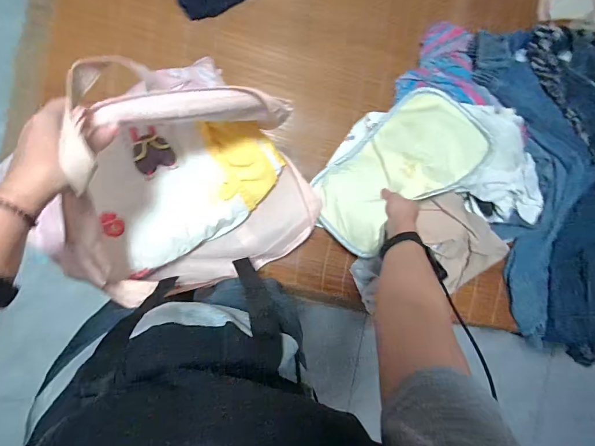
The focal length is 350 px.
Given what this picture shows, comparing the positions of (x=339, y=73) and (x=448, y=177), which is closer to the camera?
(x=448, y=177)

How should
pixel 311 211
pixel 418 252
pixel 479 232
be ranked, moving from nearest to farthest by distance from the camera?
pixel 418 252 < pixel 311 211 < pixel 479 232

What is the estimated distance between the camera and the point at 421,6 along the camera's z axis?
0.744m

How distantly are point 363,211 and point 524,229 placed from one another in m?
0.405

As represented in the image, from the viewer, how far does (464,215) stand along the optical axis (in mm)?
736

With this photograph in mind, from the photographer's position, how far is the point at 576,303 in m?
0.815

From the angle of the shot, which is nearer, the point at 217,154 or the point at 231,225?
the point at 217,154

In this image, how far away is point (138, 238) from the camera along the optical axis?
0.606 meters

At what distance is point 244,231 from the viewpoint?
2.314 ft

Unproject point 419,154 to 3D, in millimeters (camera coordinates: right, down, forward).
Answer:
(248, -140, 697)

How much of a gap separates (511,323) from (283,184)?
649 millimetres

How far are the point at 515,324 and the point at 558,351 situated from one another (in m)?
0.250

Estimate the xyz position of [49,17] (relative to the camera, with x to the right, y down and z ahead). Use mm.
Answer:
(-496, -413, 720)

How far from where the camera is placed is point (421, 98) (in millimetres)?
714

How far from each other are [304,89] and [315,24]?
0.432 ft

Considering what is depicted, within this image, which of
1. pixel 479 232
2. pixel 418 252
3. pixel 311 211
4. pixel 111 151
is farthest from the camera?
pixel 479 232

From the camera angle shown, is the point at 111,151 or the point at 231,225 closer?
the point at 111,151

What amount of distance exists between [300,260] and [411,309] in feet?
1.283

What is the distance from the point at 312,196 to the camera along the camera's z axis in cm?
66.9

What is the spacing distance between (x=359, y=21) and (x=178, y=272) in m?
0.655

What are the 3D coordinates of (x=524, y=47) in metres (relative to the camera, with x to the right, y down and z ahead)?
(0.465, -0.359, 0.694)

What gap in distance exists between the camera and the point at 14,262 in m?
0.312

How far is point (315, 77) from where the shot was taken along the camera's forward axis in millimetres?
789
